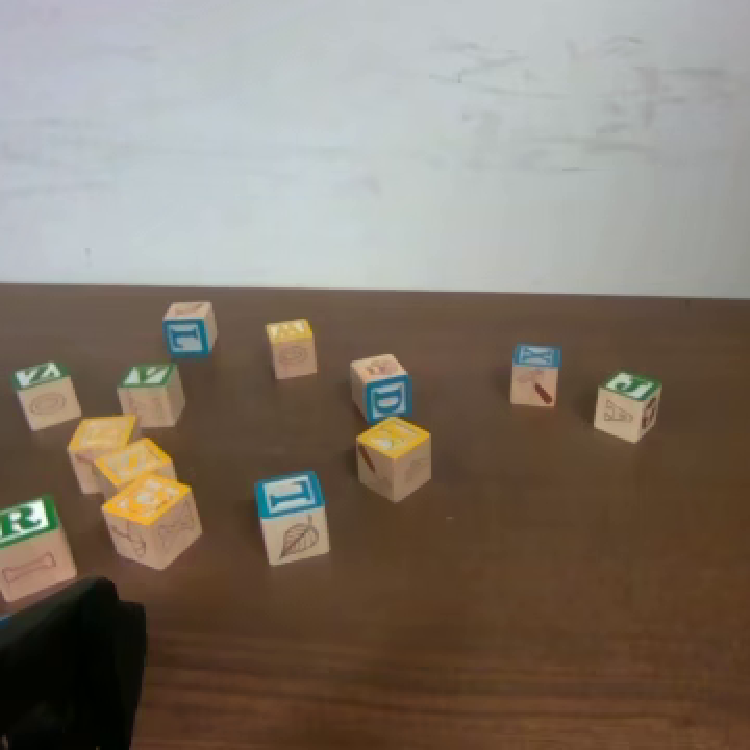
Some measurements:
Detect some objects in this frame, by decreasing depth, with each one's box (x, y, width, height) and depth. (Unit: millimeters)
- wooden alphabet block: [162, 302, 57, 56], 506 mm
- wooden alphabet block: [267, 319, 50, 60], 481 mm
- wooden alphabet block: [510, 344, 50, 62], 452 mm
- wooden alphabet block: [350, 354, 63, 71], 428 mm
- wooden alphabet block: [10, 362, 71, 69], 427 mm
- wooden alphabet block: [117, 365, 68, 62], 422 mm
- wooden alphabet block: [594, 371, 68, 71], 420 mm
- wooden alphabet block: [67, 415, 73, 79], 369 mm
- wooden alphabet block: [356, 417, 75, 85], 359 mm
- wooden alphabet block: [94, 438, 83, 60], 347 mm
- wooden alphabet block: [256, 471, 75, 94], 323 mm
- wooden alphabet block: [102, 473, 100, 98], 316 mm

